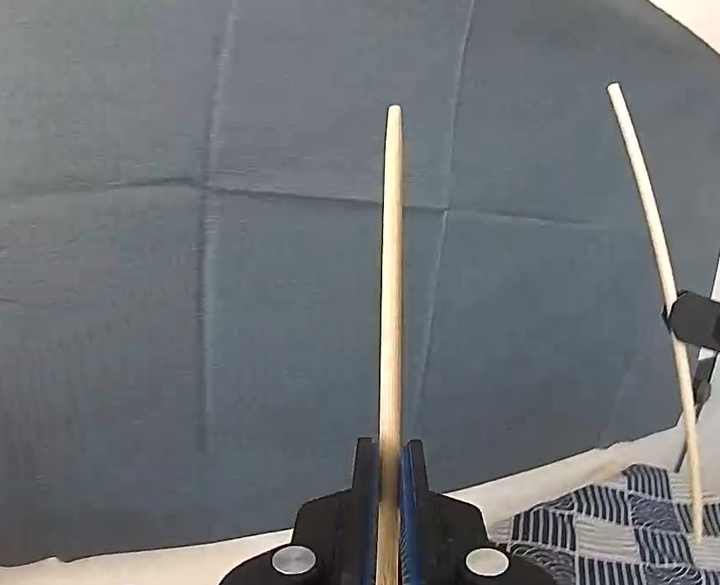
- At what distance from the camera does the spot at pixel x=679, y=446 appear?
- 33.0 in
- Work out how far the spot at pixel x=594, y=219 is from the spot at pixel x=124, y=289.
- 18.9 in
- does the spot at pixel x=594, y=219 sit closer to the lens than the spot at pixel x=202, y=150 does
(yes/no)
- No
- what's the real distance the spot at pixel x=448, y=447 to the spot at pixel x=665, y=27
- 23.1 in
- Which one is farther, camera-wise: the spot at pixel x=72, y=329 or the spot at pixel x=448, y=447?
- The spot at pixel x=448, y=447
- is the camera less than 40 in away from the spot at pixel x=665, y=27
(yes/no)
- Yes
